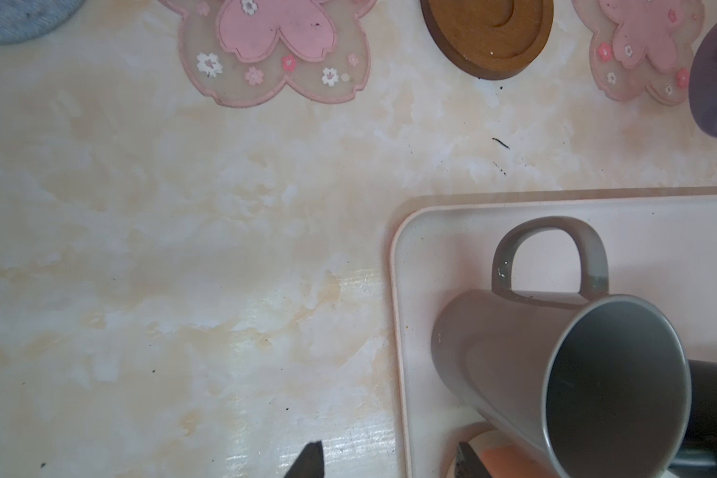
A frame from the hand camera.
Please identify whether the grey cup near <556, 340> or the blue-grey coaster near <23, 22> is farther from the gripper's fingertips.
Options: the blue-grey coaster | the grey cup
the blue-grey coaster
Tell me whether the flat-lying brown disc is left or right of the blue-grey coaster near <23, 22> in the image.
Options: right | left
right
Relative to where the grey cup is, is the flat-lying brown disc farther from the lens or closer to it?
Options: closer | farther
farther
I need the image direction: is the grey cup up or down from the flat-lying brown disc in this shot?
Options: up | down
down
